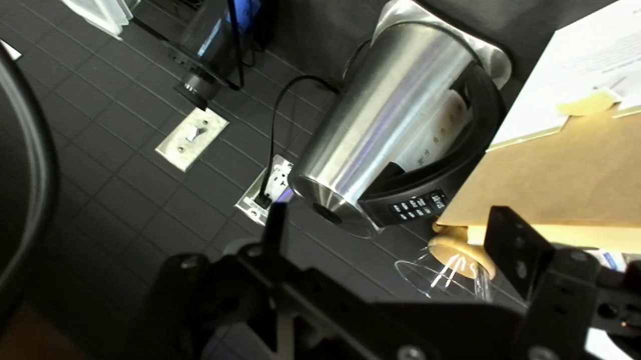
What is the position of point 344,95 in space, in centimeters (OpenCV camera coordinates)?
(2.6, -9.3, 40.5)

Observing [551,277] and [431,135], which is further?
[431,135]

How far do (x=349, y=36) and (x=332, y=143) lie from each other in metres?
0.225

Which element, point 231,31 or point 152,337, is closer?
point 152,337

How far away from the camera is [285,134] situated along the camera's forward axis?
0.610m

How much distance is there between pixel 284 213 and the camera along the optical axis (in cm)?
14.6

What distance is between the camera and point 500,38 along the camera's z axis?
39.0 cm

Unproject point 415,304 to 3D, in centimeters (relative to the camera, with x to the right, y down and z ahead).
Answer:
(2.5, 3.2, 9.6)

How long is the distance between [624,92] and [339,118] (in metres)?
0.234

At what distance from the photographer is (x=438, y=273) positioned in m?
0.550

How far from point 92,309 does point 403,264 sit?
451mm

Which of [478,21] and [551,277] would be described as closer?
[551,277]

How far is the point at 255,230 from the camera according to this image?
56.1cm

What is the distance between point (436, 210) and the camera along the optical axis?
0.316 meters

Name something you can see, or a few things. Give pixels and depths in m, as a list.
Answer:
- steel kettle [380,114]: 0.374 m

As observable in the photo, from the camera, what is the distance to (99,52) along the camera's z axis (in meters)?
0.668

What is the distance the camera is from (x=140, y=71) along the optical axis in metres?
0.654

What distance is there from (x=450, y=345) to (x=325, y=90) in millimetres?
591
